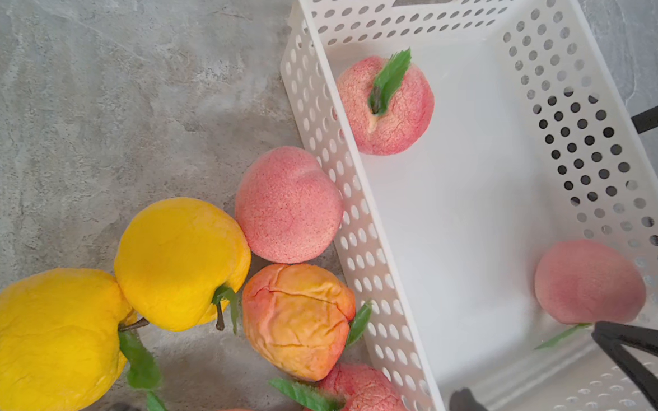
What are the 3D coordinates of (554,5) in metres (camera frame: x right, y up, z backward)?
(0.188, 0.158, -0.329)

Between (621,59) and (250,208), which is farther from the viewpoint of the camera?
(621,59)

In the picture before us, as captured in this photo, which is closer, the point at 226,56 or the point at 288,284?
the point at 288,284

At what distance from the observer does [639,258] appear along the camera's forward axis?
32.2cm

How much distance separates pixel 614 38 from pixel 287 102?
0.418 metres

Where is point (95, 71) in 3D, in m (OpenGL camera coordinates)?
(-0.165, 0.088, -0.250)

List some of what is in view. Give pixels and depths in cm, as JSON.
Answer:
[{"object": "peaches", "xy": [289, 205], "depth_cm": 21.1}, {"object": "worktop", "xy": [9, 53], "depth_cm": 23.3}]

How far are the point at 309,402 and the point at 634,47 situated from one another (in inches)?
21.14

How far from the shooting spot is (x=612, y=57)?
456 millimetres

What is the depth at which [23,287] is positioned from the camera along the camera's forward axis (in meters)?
0.164

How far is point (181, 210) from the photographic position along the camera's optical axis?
196 millimetres

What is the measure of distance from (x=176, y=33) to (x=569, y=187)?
36.0 cm

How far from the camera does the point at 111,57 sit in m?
0.256

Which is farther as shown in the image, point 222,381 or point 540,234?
point 540,234

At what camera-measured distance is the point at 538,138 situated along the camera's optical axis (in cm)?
36.9

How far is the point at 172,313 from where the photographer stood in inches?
7.20

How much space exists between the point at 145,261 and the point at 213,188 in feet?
0.293

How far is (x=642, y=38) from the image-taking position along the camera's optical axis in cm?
48.7
